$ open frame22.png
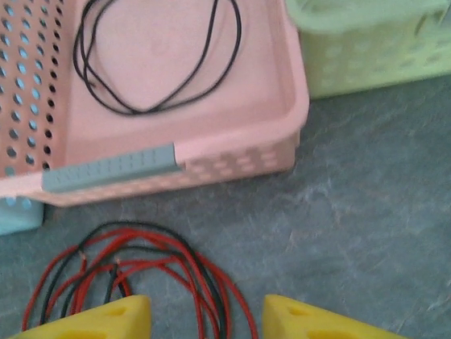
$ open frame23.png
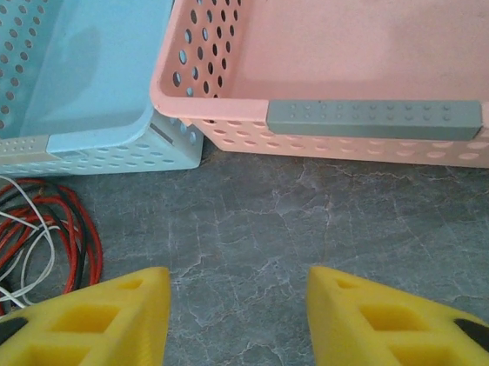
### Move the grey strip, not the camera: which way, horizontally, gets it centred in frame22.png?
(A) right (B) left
A

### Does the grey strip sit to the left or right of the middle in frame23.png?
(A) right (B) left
A

